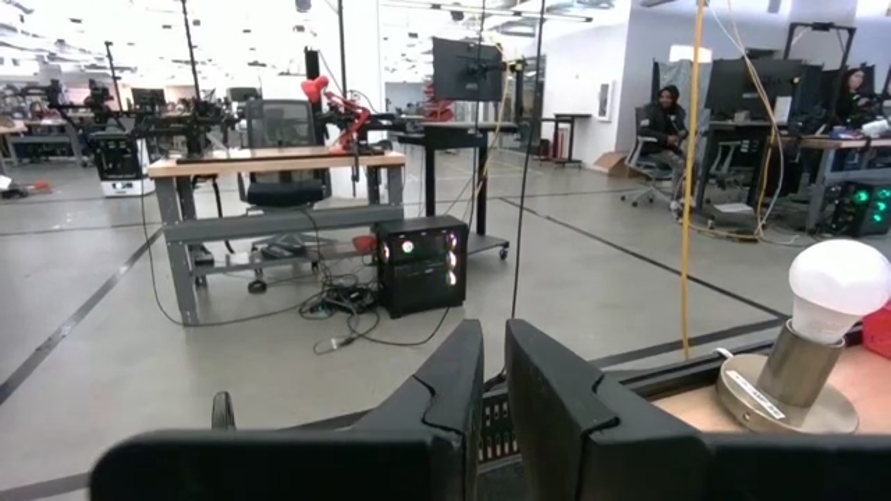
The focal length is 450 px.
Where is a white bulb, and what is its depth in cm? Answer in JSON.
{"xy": [840, 273], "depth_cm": 31.3}
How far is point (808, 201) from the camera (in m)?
4.083
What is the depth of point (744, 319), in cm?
243.4
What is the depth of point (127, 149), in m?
4.425
